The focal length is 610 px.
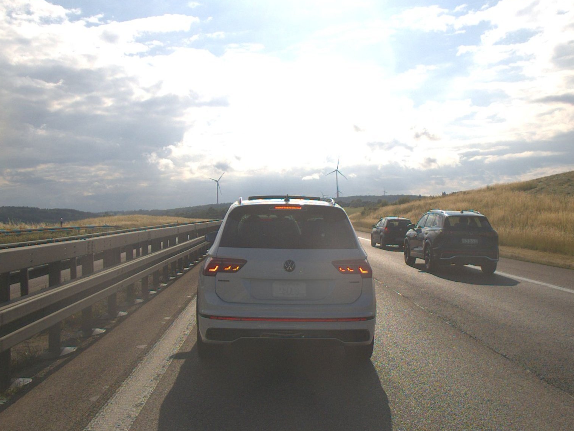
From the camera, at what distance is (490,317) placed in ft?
30.3

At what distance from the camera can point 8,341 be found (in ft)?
15.4

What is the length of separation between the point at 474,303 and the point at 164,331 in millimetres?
5557

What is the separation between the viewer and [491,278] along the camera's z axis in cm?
1553

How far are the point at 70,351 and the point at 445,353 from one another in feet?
14.0

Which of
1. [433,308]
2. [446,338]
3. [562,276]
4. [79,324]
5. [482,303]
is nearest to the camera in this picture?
[446,338]

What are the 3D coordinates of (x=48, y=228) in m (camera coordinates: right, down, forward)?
(-18.33, 0.94, 46.44)

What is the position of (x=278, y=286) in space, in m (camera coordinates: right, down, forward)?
(-0.08, 0.62, 5.64)

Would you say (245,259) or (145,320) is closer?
(245,259)

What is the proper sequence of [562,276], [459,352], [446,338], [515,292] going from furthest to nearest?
[562,276]
[515,292]
[446,338]
[459,352]

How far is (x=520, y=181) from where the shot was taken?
7957cm

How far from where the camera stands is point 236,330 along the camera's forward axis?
5.74 m

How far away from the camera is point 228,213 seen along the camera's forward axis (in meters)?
5.81

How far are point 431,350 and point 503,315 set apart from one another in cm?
305

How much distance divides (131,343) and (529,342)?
4.75m

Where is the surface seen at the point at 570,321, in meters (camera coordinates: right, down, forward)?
(4.18, 1.48, 9.08)

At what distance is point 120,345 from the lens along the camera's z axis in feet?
23.0

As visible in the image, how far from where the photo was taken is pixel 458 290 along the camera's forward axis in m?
12.4

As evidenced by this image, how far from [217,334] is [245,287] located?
476 millimetres

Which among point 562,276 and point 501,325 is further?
point 562,276

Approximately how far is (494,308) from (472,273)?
6.37 m

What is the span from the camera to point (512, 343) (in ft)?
23.9

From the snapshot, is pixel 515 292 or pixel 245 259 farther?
pixel 515 292
